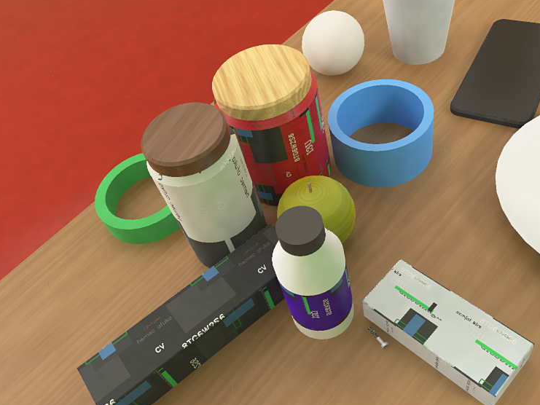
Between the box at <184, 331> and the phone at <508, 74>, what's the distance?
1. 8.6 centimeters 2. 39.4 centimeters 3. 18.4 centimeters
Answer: 2
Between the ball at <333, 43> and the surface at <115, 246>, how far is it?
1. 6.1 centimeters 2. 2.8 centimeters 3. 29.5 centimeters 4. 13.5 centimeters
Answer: 3
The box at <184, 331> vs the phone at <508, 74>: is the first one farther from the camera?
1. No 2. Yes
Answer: 1
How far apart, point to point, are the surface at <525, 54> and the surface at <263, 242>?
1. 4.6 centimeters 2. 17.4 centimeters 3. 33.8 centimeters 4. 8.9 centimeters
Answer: 3
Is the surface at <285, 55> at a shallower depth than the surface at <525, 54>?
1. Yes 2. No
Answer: 1
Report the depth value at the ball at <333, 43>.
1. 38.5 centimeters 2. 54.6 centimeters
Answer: 2
